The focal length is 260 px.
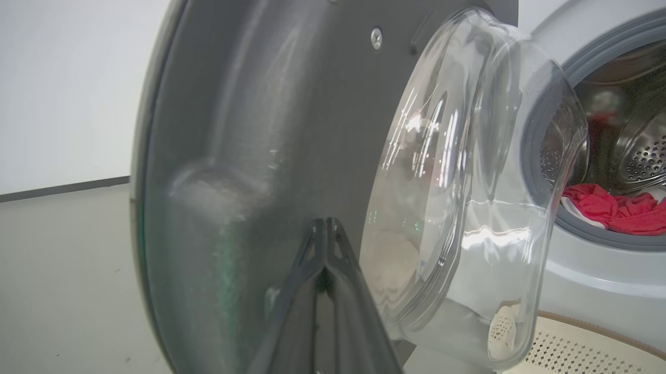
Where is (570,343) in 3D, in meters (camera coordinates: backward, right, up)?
(-0.479, 0.475, -0.287)

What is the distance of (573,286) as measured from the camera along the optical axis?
0.449 meters

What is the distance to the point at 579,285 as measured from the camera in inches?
17.38

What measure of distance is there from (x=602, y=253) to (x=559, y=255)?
2.46 inches

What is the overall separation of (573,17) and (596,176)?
0.532 m

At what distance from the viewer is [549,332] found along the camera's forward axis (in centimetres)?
49.2

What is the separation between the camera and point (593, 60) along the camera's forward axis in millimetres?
324

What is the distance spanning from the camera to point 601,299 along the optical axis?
431 millimetres

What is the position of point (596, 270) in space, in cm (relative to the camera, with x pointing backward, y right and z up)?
(-43.3, 47.4, -12.8)

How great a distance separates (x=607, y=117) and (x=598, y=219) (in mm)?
361

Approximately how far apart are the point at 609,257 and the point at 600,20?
0.376m

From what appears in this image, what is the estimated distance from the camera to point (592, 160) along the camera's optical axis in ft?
2.082

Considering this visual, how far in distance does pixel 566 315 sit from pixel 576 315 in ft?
0.049

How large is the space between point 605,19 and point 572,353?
1.940ft

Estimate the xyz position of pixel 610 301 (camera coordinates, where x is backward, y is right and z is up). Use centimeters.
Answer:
(-42.3, 49.5, -18.1)

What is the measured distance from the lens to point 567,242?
1.454 feet

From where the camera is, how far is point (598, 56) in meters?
0.320

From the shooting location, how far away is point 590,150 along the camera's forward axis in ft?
2.062
